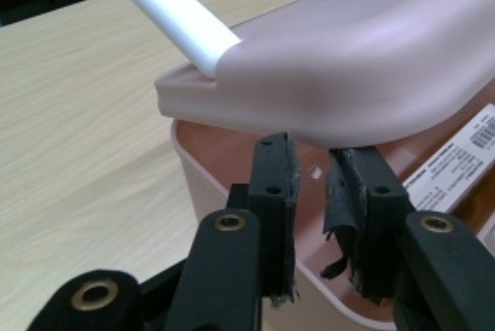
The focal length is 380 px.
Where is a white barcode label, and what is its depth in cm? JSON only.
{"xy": [442, 181], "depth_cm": 22.7}
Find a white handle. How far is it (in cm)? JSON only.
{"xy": [199, 35], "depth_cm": 13.9}
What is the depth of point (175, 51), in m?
0.47
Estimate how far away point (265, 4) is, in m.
0.55
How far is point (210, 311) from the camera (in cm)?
5.0
